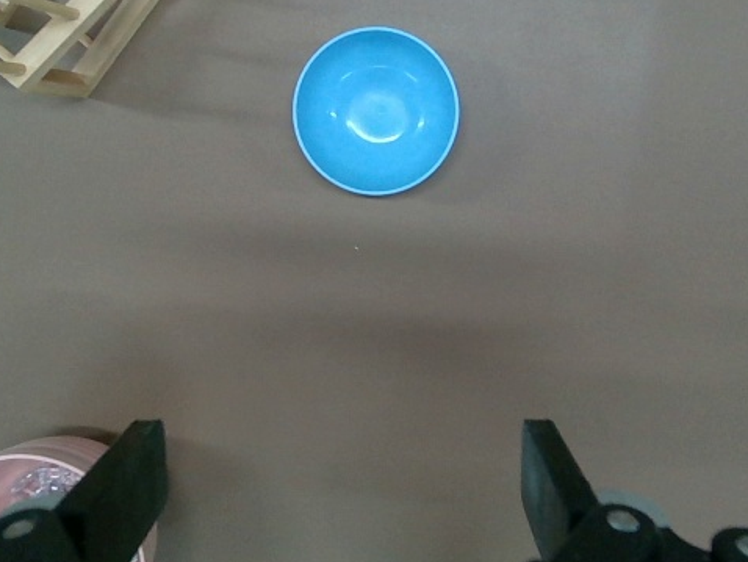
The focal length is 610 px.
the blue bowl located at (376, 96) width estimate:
13 centimetres
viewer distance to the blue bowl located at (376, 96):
52 centimetres
